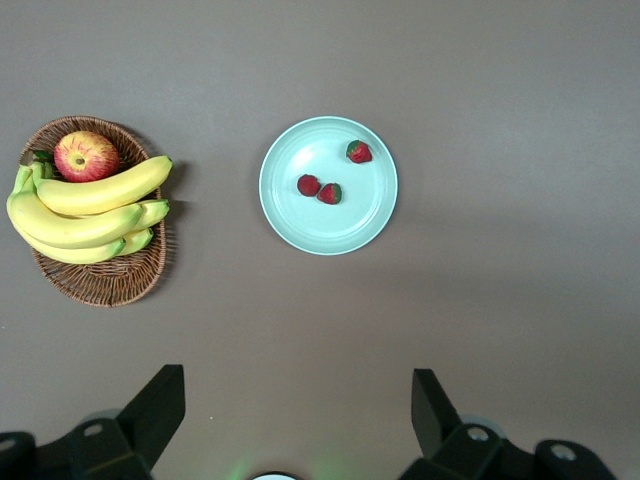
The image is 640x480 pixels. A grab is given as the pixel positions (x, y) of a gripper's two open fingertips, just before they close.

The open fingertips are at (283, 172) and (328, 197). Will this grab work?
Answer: No

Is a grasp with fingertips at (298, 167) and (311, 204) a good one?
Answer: Yes

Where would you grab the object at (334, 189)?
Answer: [[314, 206], [324, 172]]

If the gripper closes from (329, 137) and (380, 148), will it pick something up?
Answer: No

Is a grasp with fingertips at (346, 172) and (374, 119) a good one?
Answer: Yes

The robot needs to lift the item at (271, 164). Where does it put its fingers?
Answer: [[347, 113], [348, 168]]

